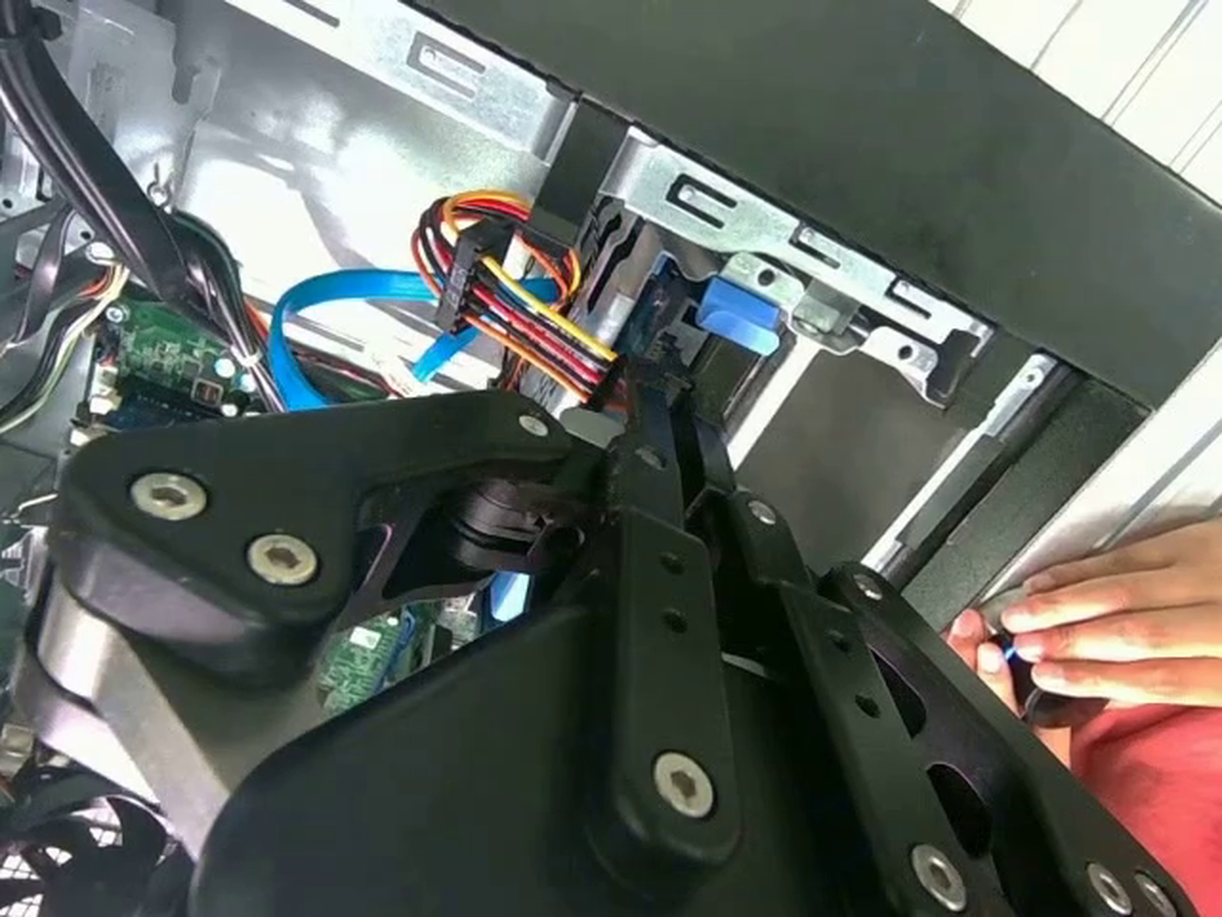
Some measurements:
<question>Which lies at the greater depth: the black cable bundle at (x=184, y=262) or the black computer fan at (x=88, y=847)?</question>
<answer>black computer fan</answer>
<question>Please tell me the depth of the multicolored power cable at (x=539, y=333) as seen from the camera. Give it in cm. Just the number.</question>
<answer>15.5</answer>
